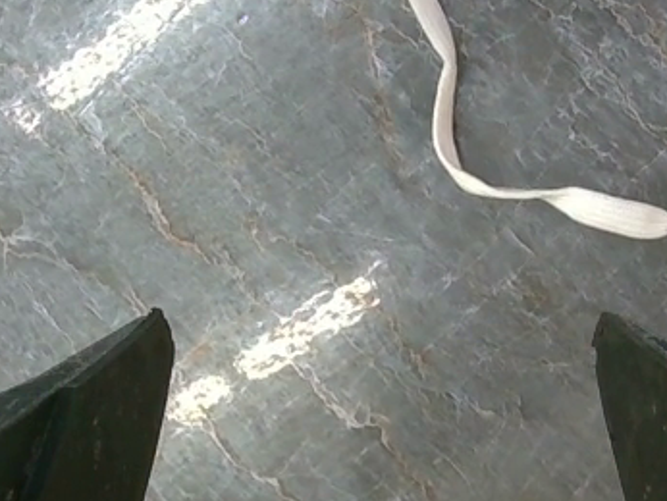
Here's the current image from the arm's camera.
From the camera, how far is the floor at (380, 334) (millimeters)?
242 mm
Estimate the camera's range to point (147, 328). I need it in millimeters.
143 mm
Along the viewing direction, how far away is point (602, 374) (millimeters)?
145 mm
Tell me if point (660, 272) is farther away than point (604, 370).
yes
